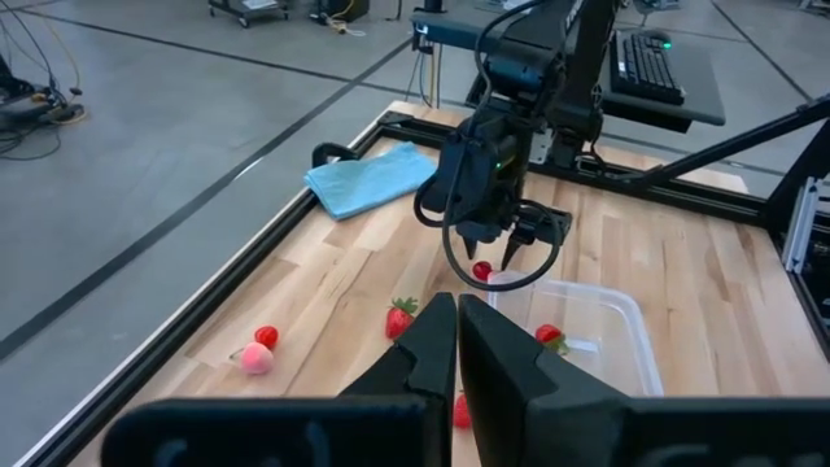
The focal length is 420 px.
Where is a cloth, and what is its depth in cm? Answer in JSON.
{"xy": [353, 186], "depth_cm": 65.2}
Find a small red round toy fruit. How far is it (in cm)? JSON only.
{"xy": [266, 336], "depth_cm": 42.2}
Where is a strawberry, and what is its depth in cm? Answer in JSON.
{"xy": [402, 310], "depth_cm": 46.9}
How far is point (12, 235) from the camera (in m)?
1.708
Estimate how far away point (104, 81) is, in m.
2.769
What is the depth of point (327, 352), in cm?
43.0
